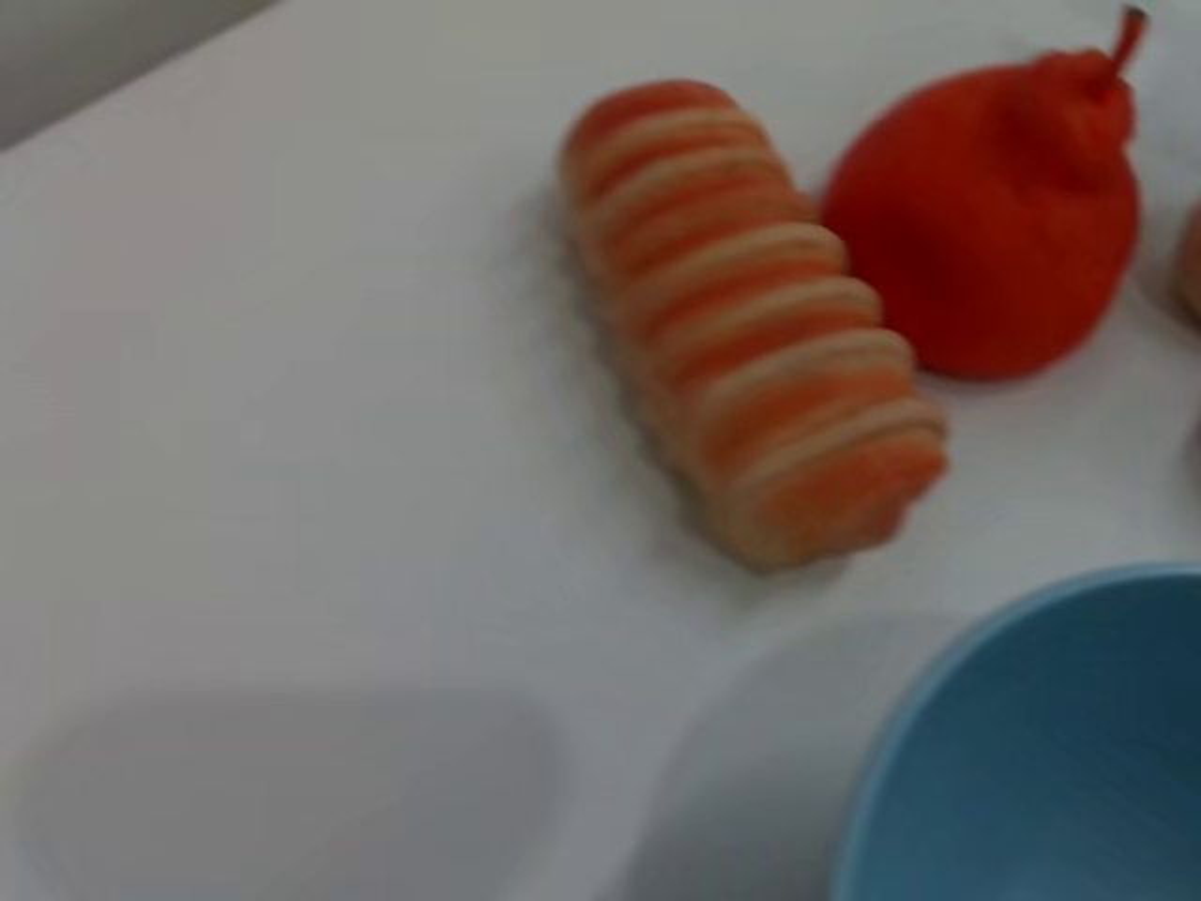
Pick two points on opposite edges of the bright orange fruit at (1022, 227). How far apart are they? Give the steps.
Real size ≈ 7.7 cm
Opposite edges: (966, 72), (1068, 351)
Size in the image = √((1068 − 966)² + (351 − 72)²) = 297 px
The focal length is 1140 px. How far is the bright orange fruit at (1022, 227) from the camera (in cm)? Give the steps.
Depth = focal length × real size ÷ size in the image = 1140 × 7.7 ÷ 297 = 29.6 cm
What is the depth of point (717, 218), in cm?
27.9
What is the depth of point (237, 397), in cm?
28.5
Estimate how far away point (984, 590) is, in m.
0.276
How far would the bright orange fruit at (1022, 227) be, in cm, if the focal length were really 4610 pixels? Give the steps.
Depth = focal length × real size ÷ size in the image = 4610 × 7.7 ÷ 297 = 119.5 cm
